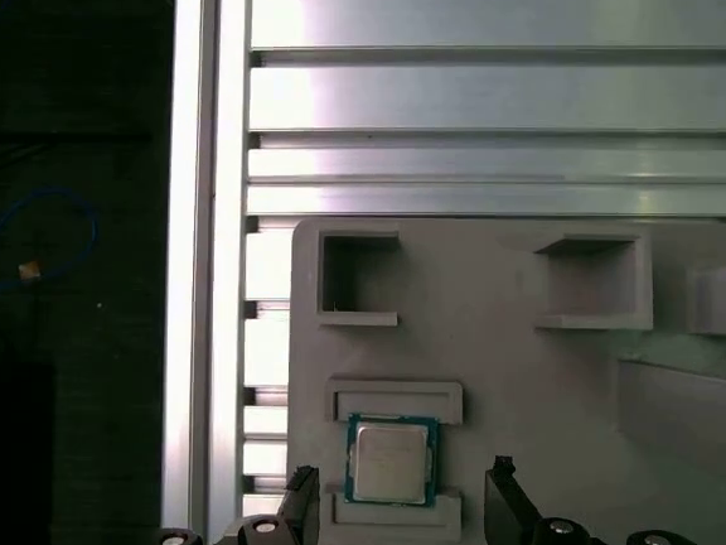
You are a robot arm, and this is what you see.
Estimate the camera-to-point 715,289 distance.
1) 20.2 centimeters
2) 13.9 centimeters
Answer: 1
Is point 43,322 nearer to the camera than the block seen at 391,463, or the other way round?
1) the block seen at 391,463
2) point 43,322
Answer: 1
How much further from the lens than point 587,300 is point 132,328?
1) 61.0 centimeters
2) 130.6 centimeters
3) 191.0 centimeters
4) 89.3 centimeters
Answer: 4
